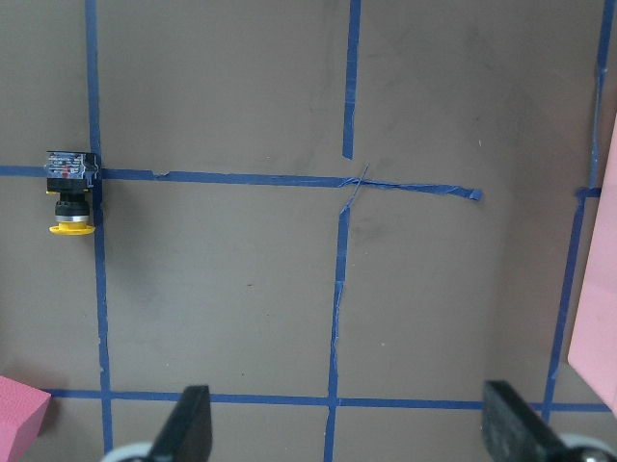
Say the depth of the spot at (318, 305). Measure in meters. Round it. I'd estimate 0.46 m.
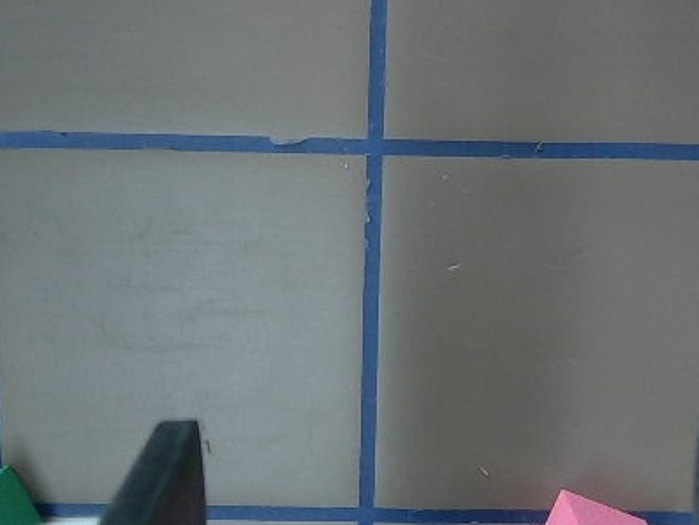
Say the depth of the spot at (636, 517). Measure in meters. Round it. I'd estimate 0.53 m.
